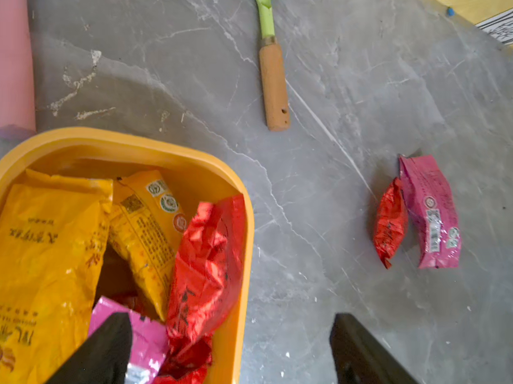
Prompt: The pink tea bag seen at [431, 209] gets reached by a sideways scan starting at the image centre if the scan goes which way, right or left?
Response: Right

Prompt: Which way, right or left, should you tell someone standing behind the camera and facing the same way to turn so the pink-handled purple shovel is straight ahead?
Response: Left

